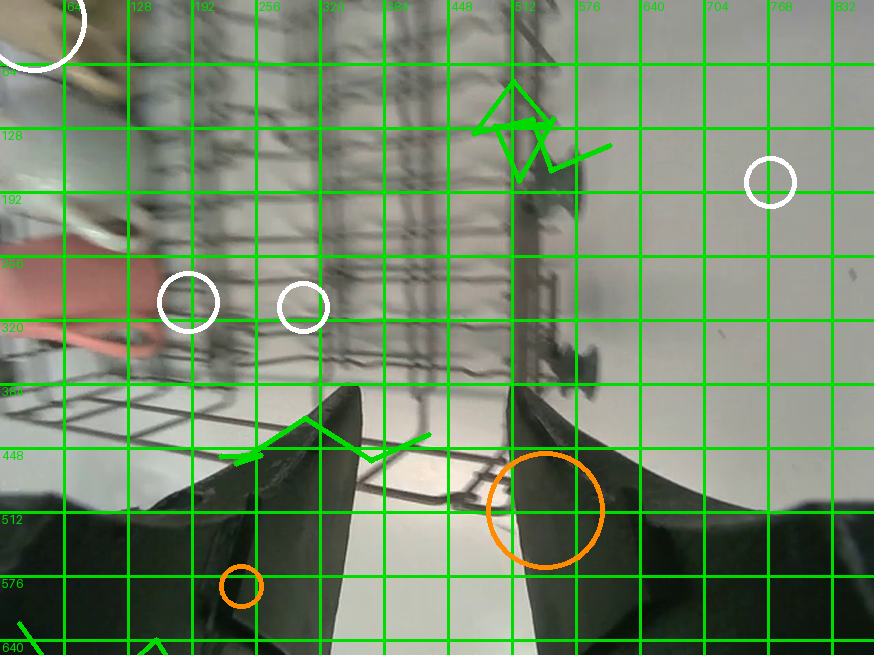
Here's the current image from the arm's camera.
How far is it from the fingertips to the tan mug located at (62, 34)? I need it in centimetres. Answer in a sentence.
The distance separating the tan mug located at (62, 34) from the fingertips is 39.0 centimetres.
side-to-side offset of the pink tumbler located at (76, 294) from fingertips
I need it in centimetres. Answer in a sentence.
The off-center distance of the pink tumbler located at (76, 294) from the gripper centerline is 28.1 centimetres left.
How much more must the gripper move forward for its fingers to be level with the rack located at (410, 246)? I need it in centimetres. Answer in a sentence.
Ignoring sideways offset, the rack located at (410, 246) is ahead of the fingertips along the gripper's axis by 18.3 centimetres.
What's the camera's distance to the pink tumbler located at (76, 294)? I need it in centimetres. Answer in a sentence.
Judging by eye, the pink tumbler located at (76, 294) is 41.0 centimetres from the camera.
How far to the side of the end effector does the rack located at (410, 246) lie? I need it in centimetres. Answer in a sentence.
The left/right gap between the gripper fingers and the rack located at (410, 246) measures 1.7 centimetres left.
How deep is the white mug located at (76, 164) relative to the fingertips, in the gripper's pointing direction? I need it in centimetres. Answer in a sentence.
The forward distance from the fingertips along the gripper's axis to the white mug located at (76, 164) is 25.2 centimetres.
